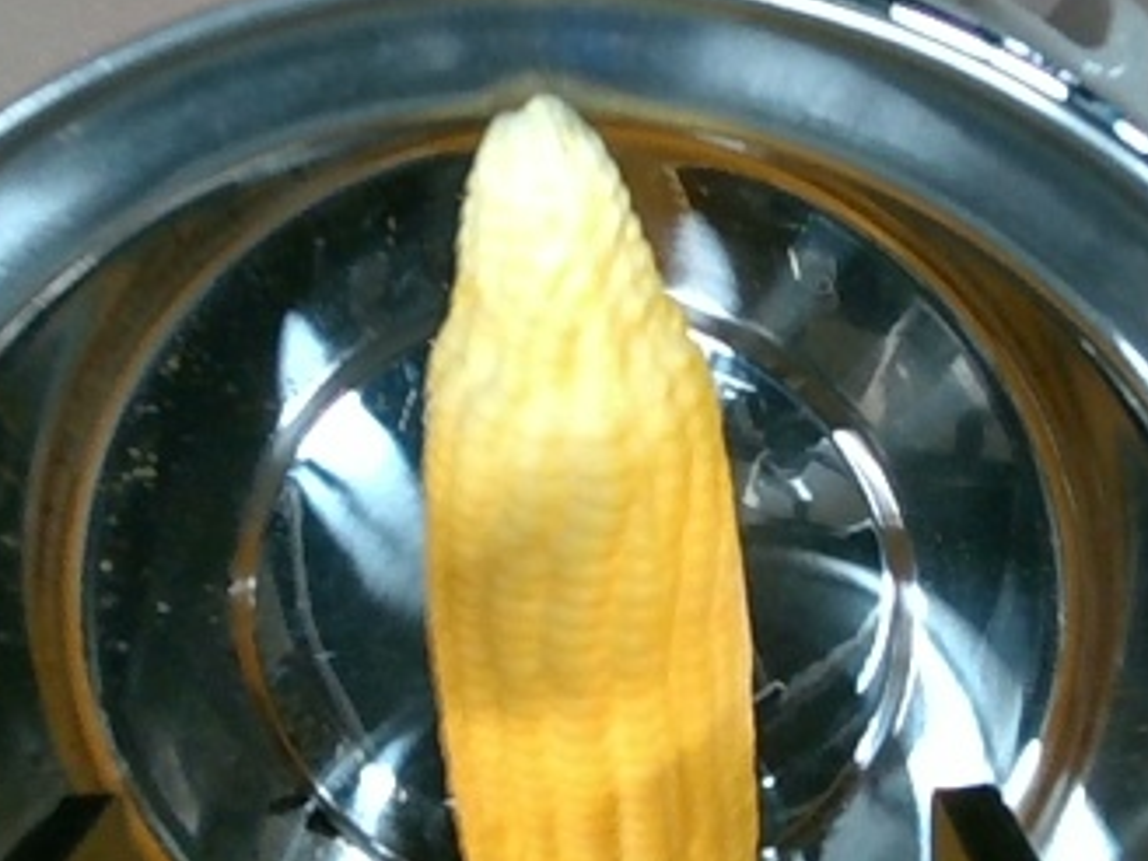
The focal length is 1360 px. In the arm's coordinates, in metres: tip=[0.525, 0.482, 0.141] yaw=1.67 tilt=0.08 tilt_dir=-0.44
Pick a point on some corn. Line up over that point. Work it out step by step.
Corn: pixel (586, 561)
Going straight down, the gripper lands at: (555, 712)
Offset right in the picture: about 0.005 m
Offset up in the picture: about 0.025 m
Picture right, in the arm's axes = (cos(yaw), sin(yaw)) = (cos(1.67), sin(1.67)) = (-0.099, 0.995)
Picture up, in the arm's axes = (-sin(yaw), cos(yaw)) = (-0.995, -0.099)
Move = offset right * picture right + offset up * picture up = 0.005 * (-0.099, 0.995) + 0.025 * (-0.995, -0.099) = (-0.025, 0.003) m
Target = tip + move = (0.525, 0.482) + (-0.025, 0.003) = (0.500, 0.485) m
Distance to move = sqrt((-0.025)^2 + 0.003^2) = 0.025 m
Lined up already (within 0.02 m)? 0.025 >= 0.02, so no
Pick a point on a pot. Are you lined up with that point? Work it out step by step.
Pot: pixel (40, 516)
Going straight down, the gripper lands at: (555, 712)
Offset right in the picture: about -0.090 m
Offset up in the picture: about 0.015 m
Picture right, in the arm's axes = (cos(yaw), sin(yaw)) = (cos(1.67), sin(1.67)) = (-0.099, 0.995)
Picture up, in the arm's axes = (-sin(yaw), cos(yaw)) = (-0.995, -0.099)
Move = offset right * picture right + offset up * picture up = -0.090 * (-0.099, 0.995) + 0.015 * (-0.995, -0.099) = (-0.006, -0.091) m
Target = tip + move = (0.525, 0.482) + (-0.006, -0.091) = (0.519, 0.391) m
Distance to move = sqrt((-0.006)^2 + (-0.091)^2) = 0.091 m
Lined up (within 0.02 m)? 0.091 >= 0.02, so no
